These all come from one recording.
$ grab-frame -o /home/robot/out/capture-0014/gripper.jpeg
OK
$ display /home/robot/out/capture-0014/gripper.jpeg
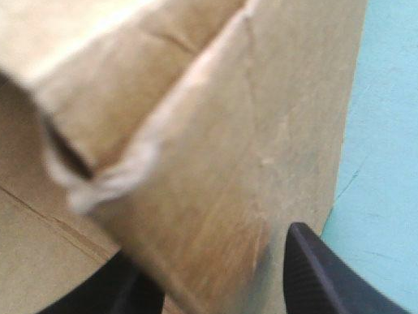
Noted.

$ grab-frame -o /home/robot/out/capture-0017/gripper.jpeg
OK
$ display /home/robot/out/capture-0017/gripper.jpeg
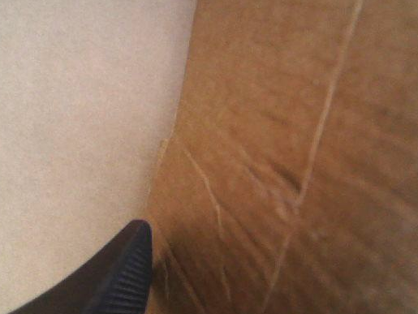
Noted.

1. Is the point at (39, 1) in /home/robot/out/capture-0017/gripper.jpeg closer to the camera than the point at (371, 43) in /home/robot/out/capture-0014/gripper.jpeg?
Yes
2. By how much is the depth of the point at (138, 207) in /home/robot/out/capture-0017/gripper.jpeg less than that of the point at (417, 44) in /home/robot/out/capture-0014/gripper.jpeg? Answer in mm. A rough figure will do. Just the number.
103
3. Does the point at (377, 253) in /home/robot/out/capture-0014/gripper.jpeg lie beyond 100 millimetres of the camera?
Yes
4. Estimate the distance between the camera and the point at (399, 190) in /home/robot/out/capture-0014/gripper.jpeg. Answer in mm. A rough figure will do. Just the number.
226
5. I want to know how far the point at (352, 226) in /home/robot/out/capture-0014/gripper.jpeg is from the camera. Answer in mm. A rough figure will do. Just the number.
223
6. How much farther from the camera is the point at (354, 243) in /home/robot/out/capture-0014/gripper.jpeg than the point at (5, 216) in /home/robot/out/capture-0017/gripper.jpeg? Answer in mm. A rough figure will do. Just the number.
51
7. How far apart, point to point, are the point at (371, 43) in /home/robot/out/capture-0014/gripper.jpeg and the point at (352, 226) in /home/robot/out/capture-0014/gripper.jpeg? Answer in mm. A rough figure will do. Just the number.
131
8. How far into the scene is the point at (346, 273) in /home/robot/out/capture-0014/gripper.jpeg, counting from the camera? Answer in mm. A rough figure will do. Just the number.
90
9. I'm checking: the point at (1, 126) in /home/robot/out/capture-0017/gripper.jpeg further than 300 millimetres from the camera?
No
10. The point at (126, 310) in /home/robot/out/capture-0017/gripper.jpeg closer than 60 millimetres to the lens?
No
